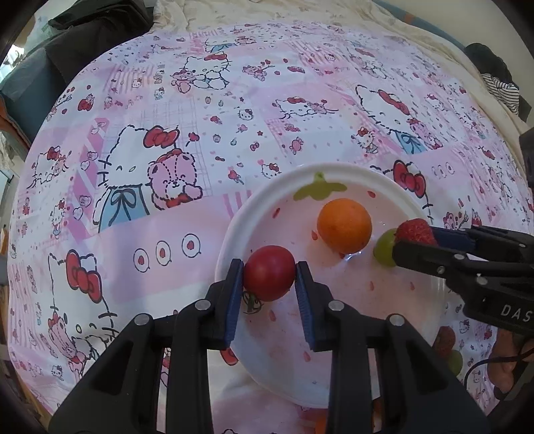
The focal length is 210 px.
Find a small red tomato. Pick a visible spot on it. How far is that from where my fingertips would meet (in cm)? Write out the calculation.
Where the fingertips would meet: at (268, 267), depth ≈ 13.1 cm
Small red tomato: at (268, 272), depth ≈ 10.6 cm
Forward = object depth - fingertip depth = 10.6 - 13.1 = -2.5 cm
Right of the fingertips ≈ 0.0 cm
Down from the fingertips ≈ -0.4 cm
Distance = sqrt(forward^2 + right^2 + down^2) = sqrt((-2.5)^2 + 0.0^2 + (-0.4)^2) = 2.5 cm
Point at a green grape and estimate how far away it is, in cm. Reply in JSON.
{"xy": [383, 247], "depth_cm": 15.1}
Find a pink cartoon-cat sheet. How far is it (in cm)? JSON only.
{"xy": [200, 134], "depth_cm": 18.7}
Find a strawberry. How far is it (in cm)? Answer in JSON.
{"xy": [413, 230], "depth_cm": 11.6}
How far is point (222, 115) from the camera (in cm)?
20.4
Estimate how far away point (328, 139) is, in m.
0.196
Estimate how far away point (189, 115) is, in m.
0.200
